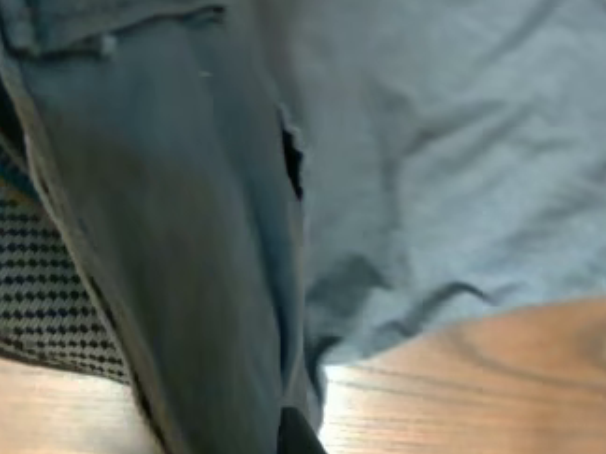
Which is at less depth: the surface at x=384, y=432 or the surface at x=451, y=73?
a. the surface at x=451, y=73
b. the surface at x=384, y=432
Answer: a.
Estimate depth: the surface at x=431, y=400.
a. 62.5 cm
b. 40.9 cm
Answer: b.
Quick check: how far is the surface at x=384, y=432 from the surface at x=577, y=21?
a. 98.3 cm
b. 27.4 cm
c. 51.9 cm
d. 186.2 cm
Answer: b.
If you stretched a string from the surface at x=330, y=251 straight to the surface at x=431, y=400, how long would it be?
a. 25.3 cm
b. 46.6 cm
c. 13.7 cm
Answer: c.
